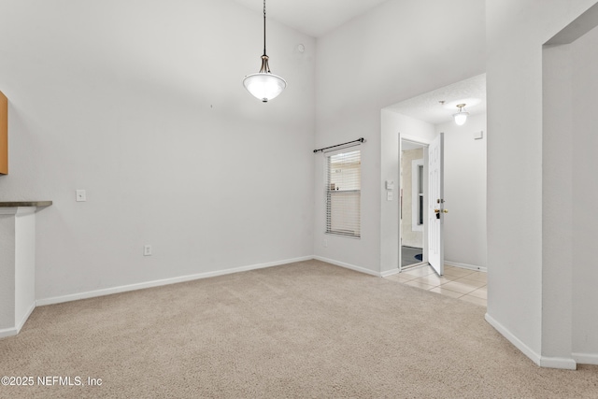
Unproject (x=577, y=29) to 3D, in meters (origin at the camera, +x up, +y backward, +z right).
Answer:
(1.02, -1.69, 1.67)

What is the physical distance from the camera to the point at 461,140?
15.5 feet

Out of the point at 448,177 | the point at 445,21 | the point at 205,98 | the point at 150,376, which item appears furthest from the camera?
the point at 448,177

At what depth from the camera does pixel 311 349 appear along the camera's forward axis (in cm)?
206

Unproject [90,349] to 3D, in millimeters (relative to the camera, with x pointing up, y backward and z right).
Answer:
(-1093, -2062, -1527)

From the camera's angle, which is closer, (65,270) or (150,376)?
(150,376)

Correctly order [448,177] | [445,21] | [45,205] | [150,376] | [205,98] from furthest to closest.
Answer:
[448,177] > [205,98] > [445,21] > [45,205] > [150,376]

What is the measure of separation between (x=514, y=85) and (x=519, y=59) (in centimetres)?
18

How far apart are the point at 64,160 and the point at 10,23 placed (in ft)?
4.56

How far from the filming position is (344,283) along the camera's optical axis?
373 cm

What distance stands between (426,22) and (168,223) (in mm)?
4161

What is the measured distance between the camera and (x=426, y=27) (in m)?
3.53

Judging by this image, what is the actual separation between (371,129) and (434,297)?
2.45 m

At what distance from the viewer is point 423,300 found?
310 centimetres

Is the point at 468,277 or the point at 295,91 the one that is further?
the point at 295,91

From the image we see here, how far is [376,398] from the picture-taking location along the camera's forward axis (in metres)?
1.53

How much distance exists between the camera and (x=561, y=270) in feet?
5.93

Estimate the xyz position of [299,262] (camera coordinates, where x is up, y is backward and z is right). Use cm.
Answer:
(-111, -498, 1)

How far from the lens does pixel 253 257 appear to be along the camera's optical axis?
4.49m

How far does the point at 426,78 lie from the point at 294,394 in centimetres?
362

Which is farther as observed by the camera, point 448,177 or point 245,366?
point 448,177

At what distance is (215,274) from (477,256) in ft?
13.5

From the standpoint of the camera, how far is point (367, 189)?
436cm
